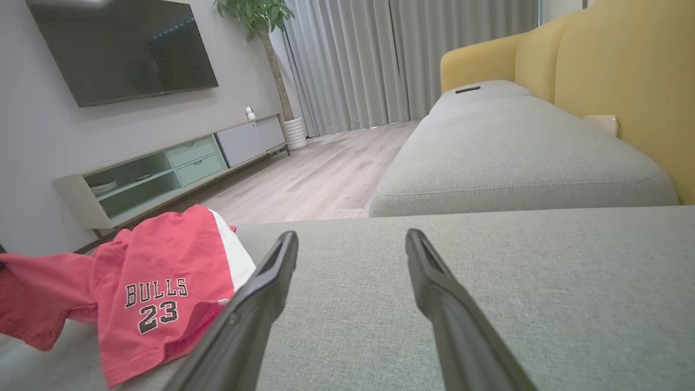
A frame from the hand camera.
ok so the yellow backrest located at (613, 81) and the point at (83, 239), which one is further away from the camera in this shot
point at (83, 239)
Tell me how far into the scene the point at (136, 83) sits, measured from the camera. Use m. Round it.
1.96
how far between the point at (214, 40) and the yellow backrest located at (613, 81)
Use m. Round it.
3.22
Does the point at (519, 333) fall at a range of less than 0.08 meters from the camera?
No.
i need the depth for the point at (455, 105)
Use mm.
1334
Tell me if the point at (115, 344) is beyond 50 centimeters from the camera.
No.
